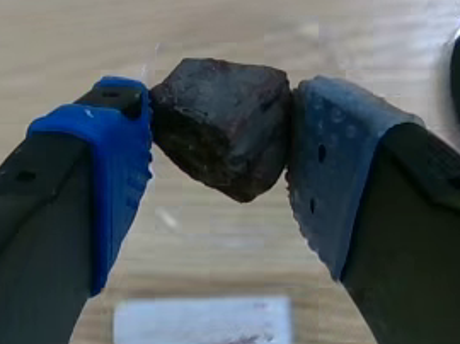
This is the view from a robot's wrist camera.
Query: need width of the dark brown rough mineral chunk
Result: 2.8 centimeters
